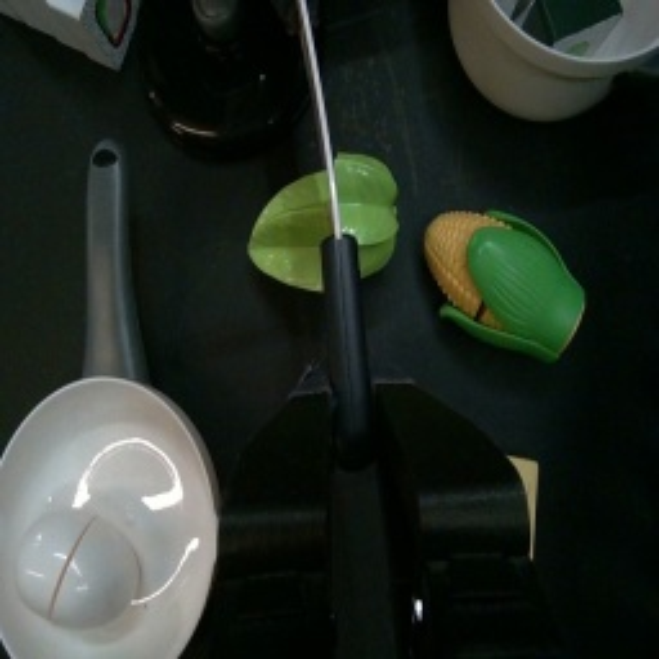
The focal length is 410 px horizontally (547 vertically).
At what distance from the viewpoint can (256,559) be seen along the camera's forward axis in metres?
0.07

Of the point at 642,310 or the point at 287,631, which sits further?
the point at 642,310

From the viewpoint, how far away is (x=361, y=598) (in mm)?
193

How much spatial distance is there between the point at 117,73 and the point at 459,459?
25.1cm

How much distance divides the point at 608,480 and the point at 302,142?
204mm

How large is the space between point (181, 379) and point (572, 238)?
0.21 meters

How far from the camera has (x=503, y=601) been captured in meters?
0.07

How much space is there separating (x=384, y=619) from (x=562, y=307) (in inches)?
5.38

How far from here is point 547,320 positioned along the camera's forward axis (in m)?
0.18

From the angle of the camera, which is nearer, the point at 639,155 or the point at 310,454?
the point at 310,454

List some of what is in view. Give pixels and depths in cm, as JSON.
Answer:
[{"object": "starfruit", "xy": [289, 232], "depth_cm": 18.6}]

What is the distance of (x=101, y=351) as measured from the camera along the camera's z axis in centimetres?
18.5

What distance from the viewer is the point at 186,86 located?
0.704 ft

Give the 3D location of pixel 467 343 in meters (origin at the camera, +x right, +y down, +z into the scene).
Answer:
(0.070, 0.006, 0.207)

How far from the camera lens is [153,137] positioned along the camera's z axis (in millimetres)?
227

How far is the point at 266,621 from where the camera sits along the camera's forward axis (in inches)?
2.65

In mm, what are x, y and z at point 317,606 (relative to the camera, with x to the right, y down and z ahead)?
(-2, 36, 69)

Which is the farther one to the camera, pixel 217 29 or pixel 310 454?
pixel 217 29
